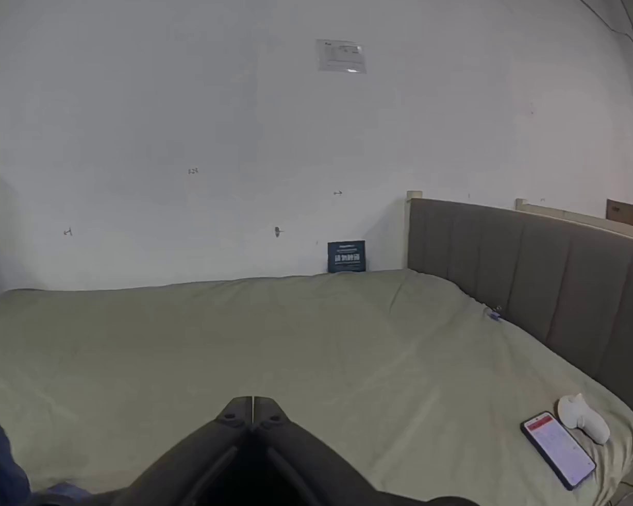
How much farther off is the spot at (x=80, y=206) than the spot at (x=462, y=366)?
Around 457 mm deeper.
Quick one: depth of the spot at (x=368, y=347)?
I'd estimate 629 mm.
Find how much deeper the spot at (x=239, y=119) is than the spot at (x=326, y=453) in this image.
The spot at (x=239, y=119) sits 1030 mm further back.
How far back from the lens is the spot at (x=351, y=98)?
1185 mm from the camera.
Depth to the spot at (x=123, y=102), please.
Looks like 957 mm.
